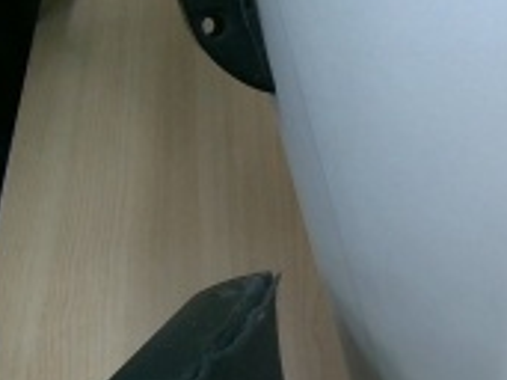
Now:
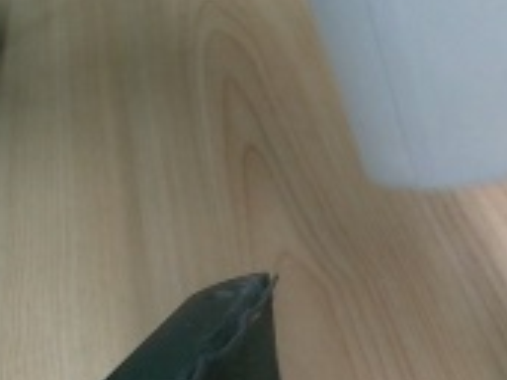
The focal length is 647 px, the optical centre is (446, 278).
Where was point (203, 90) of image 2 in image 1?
hidden
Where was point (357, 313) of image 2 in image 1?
hidden
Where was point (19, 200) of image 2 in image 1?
[80, 155]
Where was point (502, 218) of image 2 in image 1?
out of view
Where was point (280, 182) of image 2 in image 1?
hidden
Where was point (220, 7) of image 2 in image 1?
out of view
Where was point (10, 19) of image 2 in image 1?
out of view
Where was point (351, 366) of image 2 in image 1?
hidden
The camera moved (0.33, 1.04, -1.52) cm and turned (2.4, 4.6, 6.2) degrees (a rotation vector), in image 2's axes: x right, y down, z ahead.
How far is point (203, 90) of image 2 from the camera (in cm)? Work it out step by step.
Same point in image 1: hidden, so can't triangulate
Depth: about 28.2 cm
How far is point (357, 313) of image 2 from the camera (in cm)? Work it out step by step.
Same point in image 1: hidden, so can't triangulate
Depth: about 20.8 cm
